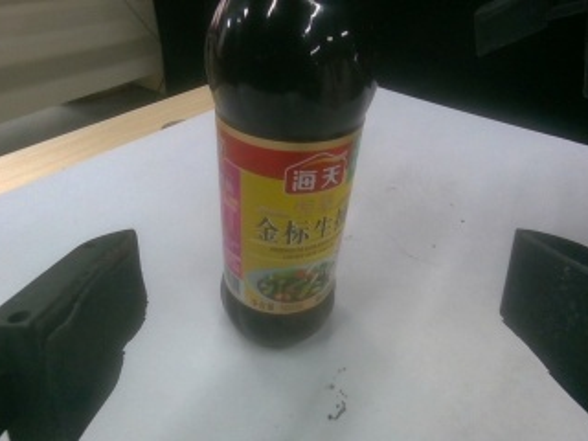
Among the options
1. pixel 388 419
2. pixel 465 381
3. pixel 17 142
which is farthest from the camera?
pixel 17 142

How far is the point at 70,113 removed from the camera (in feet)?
5.554

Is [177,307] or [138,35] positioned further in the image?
[138,35]

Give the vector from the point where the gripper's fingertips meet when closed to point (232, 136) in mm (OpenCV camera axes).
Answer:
(-29, -39, 34)

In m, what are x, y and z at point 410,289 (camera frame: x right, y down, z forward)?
(0.077, 0.046, 0.268)

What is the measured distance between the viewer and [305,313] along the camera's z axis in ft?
0.675

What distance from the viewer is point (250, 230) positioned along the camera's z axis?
0.557ft

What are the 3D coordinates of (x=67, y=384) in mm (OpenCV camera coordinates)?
(-36, 26, 62)

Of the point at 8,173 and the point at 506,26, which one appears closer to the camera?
the point at 506,26

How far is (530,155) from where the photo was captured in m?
0.437

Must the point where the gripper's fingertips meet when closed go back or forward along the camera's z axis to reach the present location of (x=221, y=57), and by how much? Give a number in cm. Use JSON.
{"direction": "forward", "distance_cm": 2.0}

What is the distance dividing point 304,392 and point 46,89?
5.161 ft

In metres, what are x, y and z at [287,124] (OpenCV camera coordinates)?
(-0.002, -0.033, 0.137)

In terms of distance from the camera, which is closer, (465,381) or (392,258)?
(465,381)

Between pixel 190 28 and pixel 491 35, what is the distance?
4.672 ft

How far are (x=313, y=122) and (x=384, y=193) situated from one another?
0.231 metres

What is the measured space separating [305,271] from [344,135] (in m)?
0.067

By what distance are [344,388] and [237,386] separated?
5.6 cm

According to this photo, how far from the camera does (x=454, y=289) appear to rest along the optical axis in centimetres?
27.1

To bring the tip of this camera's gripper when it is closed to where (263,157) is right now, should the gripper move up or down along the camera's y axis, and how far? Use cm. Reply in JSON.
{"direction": "up", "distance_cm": 3.1}

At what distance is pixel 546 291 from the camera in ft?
0.268

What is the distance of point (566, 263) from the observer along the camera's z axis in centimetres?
7.8

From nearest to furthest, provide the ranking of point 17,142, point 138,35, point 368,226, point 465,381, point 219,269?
point 465,381, point 219,269, point 368,226, point 17,142, point 138,35

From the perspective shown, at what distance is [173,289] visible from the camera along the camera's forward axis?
251 millimetres

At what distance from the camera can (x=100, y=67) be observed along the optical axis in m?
1.525

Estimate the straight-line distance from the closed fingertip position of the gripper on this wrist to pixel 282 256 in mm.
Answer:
63

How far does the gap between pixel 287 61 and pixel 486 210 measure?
0.919 ft
